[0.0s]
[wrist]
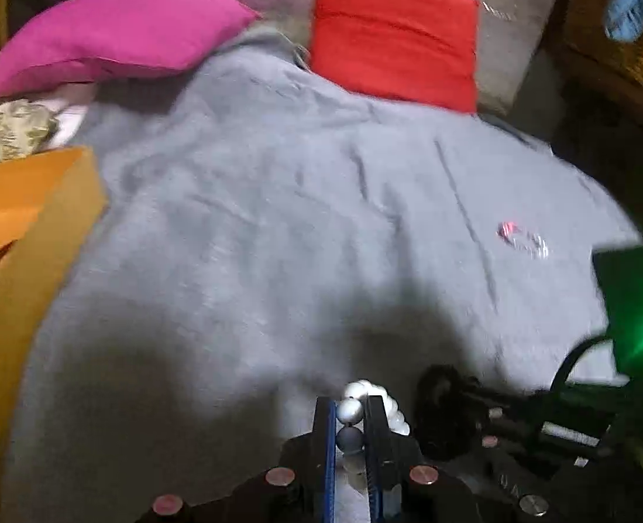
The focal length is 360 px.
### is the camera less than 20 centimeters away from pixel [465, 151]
No

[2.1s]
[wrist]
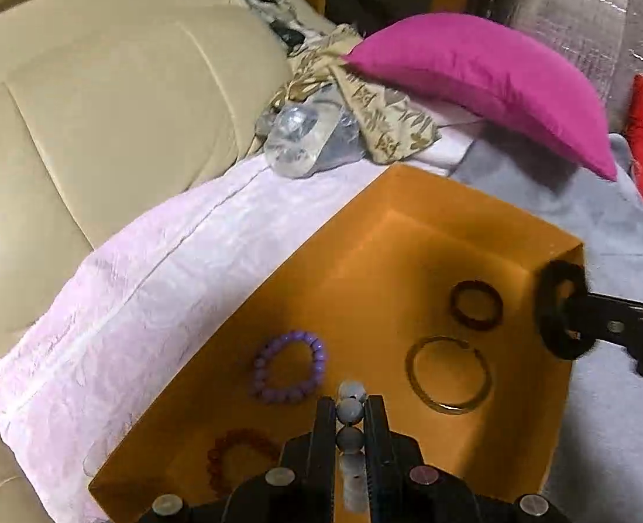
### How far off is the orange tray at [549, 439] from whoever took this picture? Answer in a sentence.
The orange tray at [549, 439] sits about 15.0 centimeters away.

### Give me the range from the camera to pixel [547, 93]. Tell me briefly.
About 35.9 centimeters from the camera.

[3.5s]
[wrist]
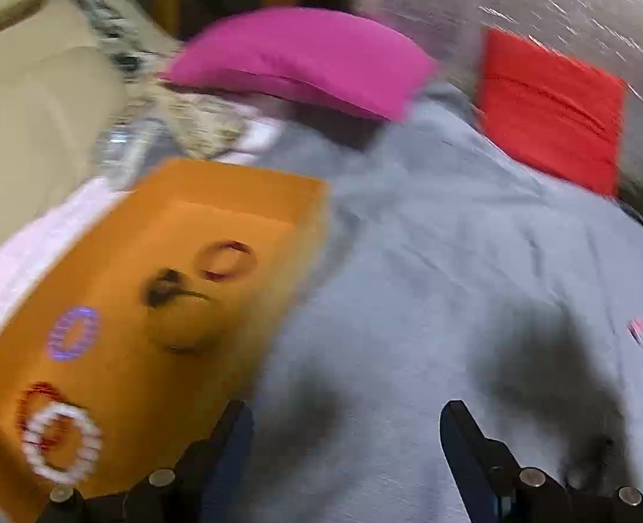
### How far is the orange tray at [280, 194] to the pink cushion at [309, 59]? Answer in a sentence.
I get 21.9 centimeters.

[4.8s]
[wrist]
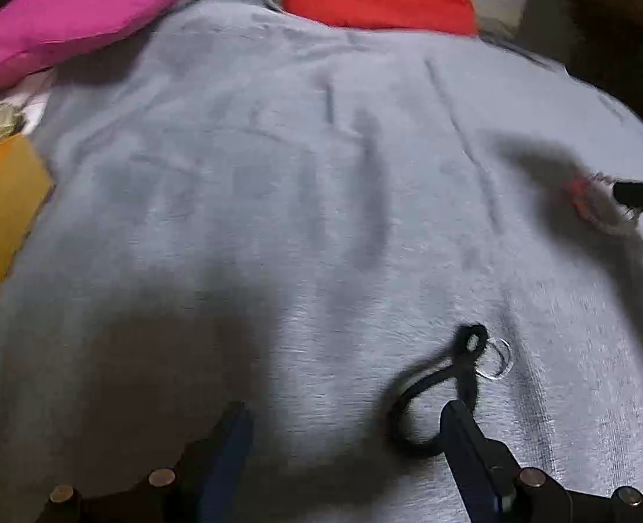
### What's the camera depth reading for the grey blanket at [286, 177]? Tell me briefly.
Somewhere near 22.9 centimeters.

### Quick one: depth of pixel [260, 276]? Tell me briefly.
Somewhere near 18.3 centimeters.

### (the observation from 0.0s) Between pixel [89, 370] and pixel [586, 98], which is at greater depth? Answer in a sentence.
Pixel [586, 98] lies farther out.

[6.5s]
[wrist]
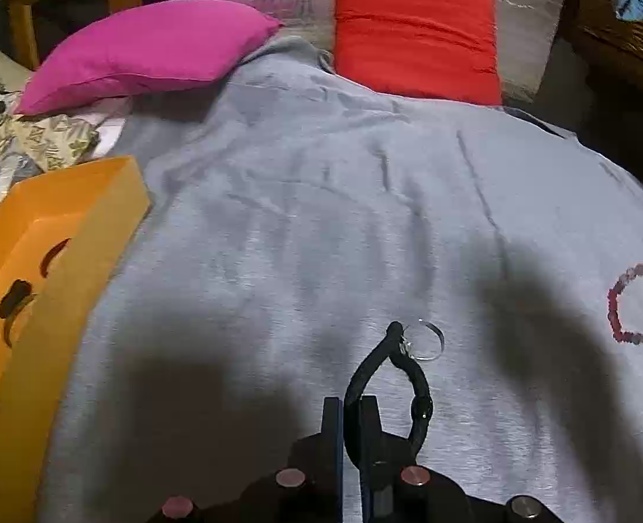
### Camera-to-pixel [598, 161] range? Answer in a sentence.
That's 50.4 centimeters.

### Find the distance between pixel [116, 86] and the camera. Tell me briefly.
Looks like 41.4 centimeters.

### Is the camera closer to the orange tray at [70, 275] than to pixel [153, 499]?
No

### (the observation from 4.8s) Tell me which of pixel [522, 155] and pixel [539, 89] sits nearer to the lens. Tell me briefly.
Looks like pixel [522, 155].

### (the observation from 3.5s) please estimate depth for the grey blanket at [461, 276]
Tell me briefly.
Approximately 34.1 centimeters.

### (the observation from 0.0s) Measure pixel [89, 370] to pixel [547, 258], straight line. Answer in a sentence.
The distance is about 40.4 centimeters.

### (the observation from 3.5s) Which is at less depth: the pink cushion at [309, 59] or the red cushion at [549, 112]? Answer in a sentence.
I'd say the pink cushion.

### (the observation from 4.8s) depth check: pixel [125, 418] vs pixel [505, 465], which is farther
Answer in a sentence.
The more distant is pixel [125, 418].

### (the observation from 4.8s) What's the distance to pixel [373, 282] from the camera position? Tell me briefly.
17.5 centimeters from the camera.

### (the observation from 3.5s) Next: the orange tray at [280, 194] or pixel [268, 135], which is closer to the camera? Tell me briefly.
The orange tray at [280, 194], I think.

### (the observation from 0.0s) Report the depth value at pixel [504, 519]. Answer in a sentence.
It's about 5.6 centimeters away.

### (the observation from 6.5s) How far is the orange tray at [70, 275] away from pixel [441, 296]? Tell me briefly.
Roughly 28.0 centimeters.

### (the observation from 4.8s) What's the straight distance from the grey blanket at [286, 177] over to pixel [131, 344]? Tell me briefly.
About 13.8 centimeters, straight-line.

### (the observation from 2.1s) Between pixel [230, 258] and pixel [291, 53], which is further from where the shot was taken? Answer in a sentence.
The more distant is pixel [291, 53].

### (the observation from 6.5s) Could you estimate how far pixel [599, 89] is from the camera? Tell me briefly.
77.2 centimeters.

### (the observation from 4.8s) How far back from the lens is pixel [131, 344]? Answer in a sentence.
It's roughly 15.9 centimeters from the lens.

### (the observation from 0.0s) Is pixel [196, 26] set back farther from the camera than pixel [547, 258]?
Yes

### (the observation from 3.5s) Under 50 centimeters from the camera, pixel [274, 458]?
Yes

